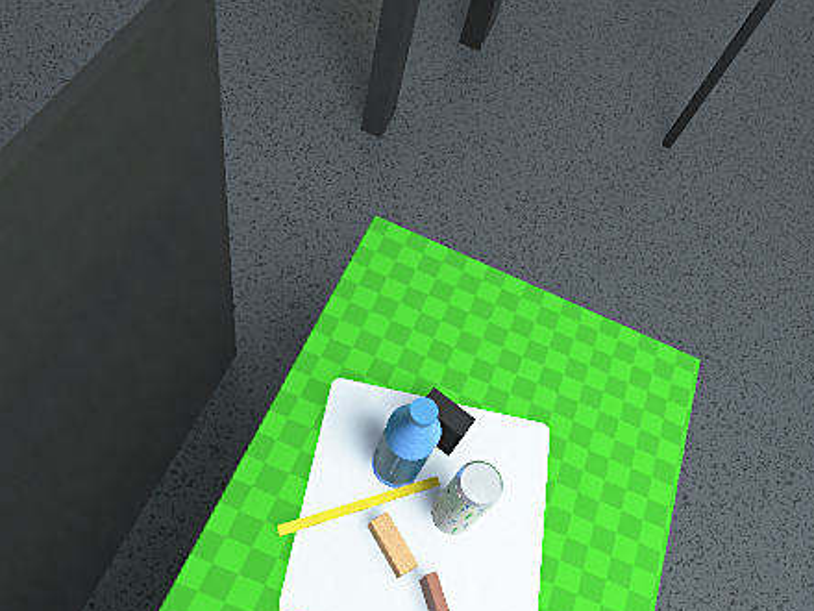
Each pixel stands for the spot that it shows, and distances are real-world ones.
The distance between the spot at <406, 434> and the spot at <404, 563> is 0.163 m.
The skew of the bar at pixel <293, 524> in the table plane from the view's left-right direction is 20°.
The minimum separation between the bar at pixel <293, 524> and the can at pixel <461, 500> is 0.013 m.
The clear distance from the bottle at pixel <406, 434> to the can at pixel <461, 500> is 0.036 m.
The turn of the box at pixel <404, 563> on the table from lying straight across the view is 59°.
